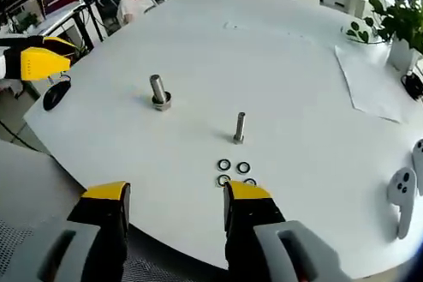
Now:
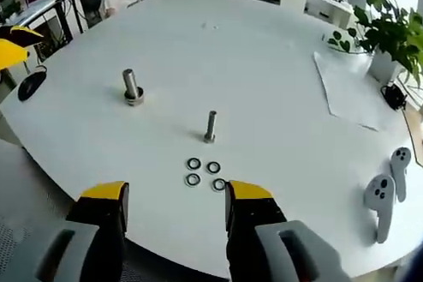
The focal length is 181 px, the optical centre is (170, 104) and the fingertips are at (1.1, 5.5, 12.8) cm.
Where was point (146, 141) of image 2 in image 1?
[176, 144]
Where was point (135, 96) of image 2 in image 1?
[163, 101]
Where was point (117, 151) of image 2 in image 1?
[146, 155]
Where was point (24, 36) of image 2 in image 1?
[56, 46]
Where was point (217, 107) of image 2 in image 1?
[245, 108]
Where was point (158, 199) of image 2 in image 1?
[188, 201]
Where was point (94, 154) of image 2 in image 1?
[123, 160]
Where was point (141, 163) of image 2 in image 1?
[171, 166]
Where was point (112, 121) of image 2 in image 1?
[141, 126]
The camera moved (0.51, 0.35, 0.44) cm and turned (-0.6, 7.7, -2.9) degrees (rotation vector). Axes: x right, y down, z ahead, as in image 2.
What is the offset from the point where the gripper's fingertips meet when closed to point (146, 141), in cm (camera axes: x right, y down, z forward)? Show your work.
Same point in image 1: (176, 144)
Lens distortion: small
Without the rotation = (176, 144) rotated by (0.6, -7.7, 2.9) degrees = (150, 142)
Parallax in x = 150 − 146 = 4 px, too small to triangulate
Depth by eye ≈ 27.4 cm
Right of the camera = (x − centre x) × depth ÷ focal length = (146 − 170) × 27.4 ÷ 181 = -3.6 cm
Down from the camera = (y − centre y) × depth ÷ focal length = (141 − 104) × 27.4 ÷ 181 = 5.6 cm
From the fingertips = (right, down, depth) − fingertips = (-3.6, 5.6, 27.4) − (1.1, 5.5, 12.8) = (-4.7, 0.1, 14.6) cm
Between the fingers? no
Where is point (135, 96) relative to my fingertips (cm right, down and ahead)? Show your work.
Same point in image 1: (163, 101)
Lens distortion: small
Without the rotation = (163, 101) rotated by (0.6, -7.7, 2.9) degrees = (139, 98)
Parallax in x = 139 − 135 = 4 px, too small to triangulate
Depth by eye ≈ 31.8 cm
Right of the camera = (x − centre x) × depth ÷ focal length = (135 − 170) × 31.8 ÷ 181 = -6.1 cm
Down from the camera = (y − centre y) × depth ÷ focal length = (96 − 104) × 31.8 ÷ 181 = -1.4 cm
From the fingertips = (right, down, depth) − fingertips = (-6.1, -1.4, 31.8) − (1.1, 5.5, 12.8) = (-7.2, -6.9, 19.0) cm
Between the fingers? no
